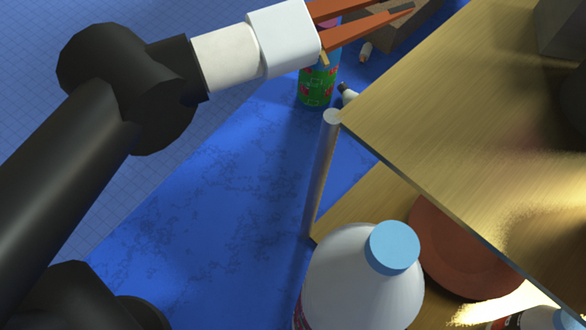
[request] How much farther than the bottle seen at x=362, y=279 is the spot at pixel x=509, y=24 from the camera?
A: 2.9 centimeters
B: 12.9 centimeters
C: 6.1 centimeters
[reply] B: 12.9 centimeters
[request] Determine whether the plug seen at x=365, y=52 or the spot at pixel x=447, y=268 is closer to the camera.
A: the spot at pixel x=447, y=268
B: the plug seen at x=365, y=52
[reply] A: the spot at pixel x=447, y=268
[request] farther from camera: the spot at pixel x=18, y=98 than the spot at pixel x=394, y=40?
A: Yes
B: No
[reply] A: Yes
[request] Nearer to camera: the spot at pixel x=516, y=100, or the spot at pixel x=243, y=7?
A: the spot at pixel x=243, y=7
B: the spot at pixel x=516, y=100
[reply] B: the spot at pixel x=516, y=100
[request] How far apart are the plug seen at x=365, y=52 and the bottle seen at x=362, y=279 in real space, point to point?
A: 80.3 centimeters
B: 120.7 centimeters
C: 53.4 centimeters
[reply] C: 53.4 centimeters
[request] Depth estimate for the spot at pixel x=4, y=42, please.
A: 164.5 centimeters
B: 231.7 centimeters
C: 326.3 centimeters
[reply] A: 164.5 centimeters
